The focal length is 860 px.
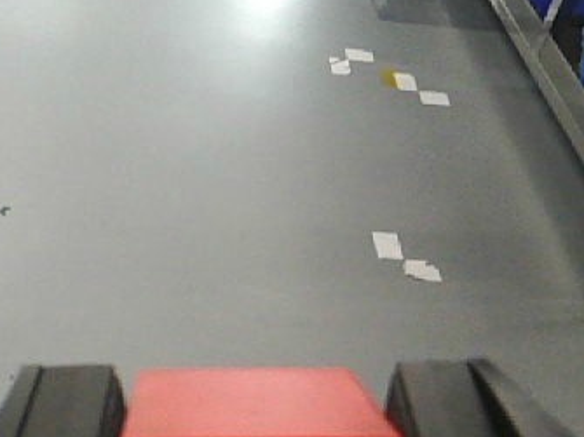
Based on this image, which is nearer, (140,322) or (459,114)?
(140,322)

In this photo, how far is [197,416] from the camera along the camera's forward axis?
0.345 feet

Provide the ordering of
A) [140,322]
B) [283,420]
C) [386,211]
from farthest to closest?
[386,211] > [140,322] > [283,420]

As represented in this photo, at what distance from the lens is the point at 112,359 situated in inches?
51.74

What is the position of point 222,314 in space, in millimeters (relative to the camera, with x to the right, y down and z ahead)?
(-114, 158, 1418)

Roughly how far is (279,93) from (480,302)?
66.1 cm

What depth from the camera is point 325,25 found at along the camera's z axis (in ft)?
7.082

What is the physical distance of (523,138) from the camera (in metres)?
1.938

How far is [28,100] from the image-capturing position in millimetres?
1723

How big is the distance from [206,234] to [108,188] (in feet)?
0.677

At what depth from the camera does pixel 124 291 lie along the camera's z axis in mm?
1412

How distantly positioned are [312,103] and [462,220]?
1.423ft

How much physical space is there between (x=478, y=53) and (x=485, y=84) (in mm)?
141

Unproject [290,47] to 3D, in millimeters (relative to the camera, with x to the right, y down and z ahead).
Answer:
(-3, -409, 2048)

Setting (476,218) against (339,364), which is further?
(476,218)

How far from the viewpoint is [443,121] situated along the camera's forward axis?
193.6 centimetres

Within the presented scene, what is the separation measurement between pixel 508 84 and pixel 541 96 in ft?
0.269

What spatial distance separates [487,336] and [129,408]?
1.434 metres

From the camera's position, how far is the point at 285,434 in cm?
10.2

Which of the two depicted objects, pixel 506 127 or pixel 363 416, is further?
pixel 506 127

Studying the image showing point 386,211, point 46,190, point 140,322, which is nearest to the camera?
point 140,322

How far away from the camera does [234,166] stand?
1694 millimetres

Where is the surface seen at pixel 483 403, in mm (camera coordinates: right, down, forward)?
(23, 22, 104)
